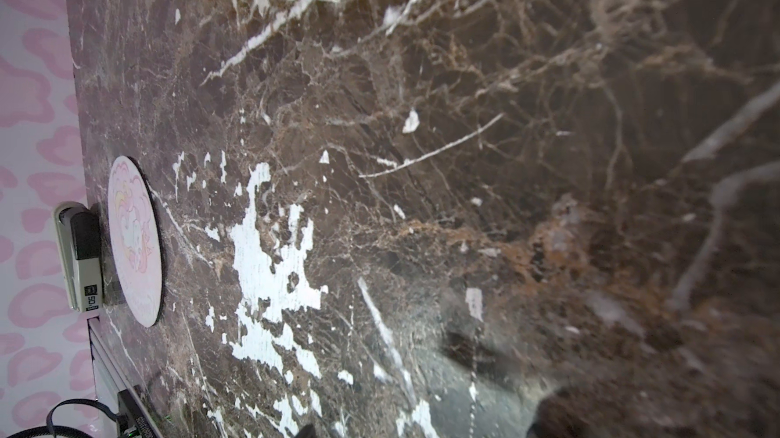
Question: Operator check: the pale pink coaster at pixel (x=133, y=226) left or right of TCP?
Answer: left

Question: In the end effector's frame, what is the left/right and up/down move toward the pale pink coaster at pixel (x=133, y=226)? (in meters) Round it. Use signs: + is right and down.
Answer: -0.32, 0.04

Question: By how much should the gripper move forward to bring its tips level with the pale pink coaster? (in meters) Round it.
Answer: 0.23

